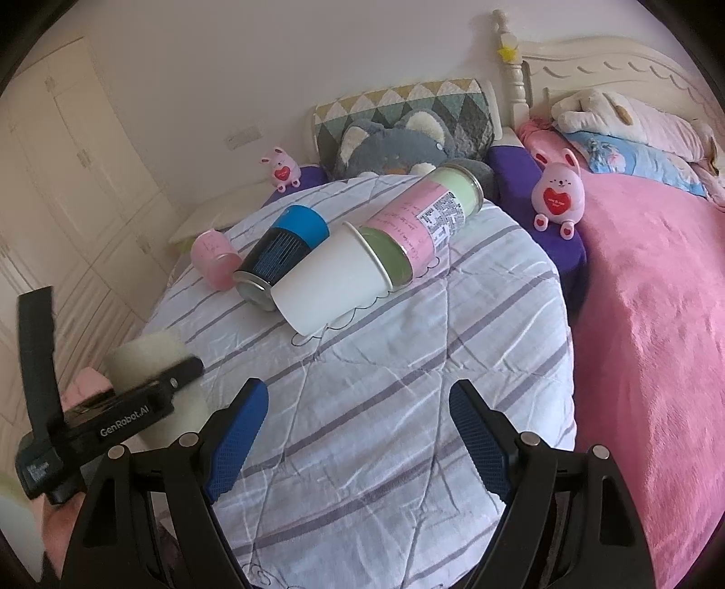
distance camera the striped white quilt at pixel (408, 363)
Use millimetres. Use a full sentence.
The striped white quilt at pixel (408, 363) lies at roughly 205 millimetres from the camera.

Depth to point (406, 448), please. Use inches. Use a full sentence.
The distance between the lens and point (406, 448) is 6.4 inches.

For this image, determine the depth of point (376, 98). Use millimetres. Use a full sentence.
The camera is separated from point (376, 98) by 833 millimetres.

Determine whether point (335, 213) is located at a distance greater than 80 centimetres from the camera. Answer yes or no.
No.

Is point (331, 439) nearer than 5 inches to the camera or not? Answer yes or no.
No.

